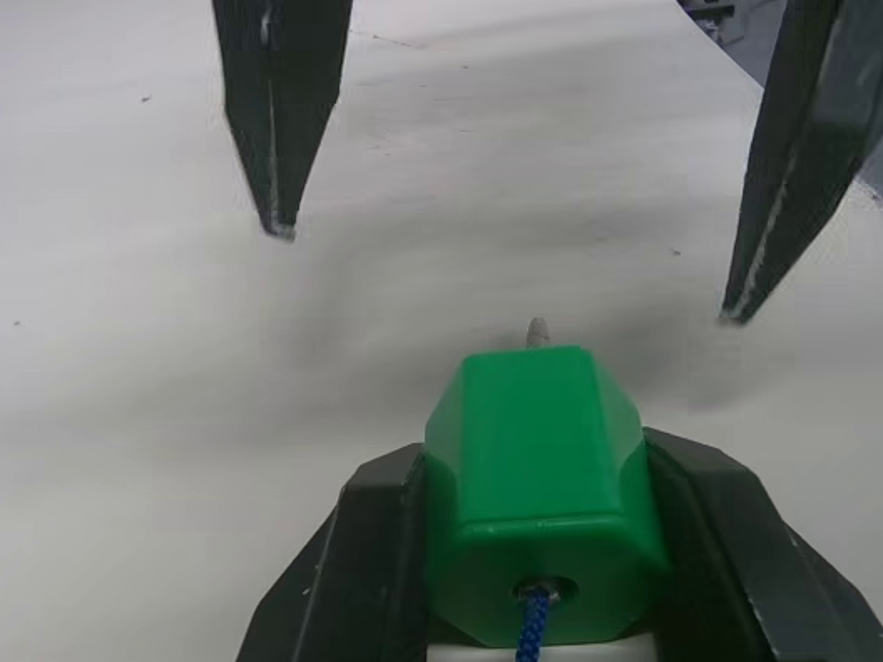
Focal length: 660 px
Prompt: What width must the gripper clear to close on the green block? Reply in plain English.
Response: 0.03 meters

Prompt: Looking at this picture, how long is the green block? Reply in plain English.
Response: That's around 0.04 meters.

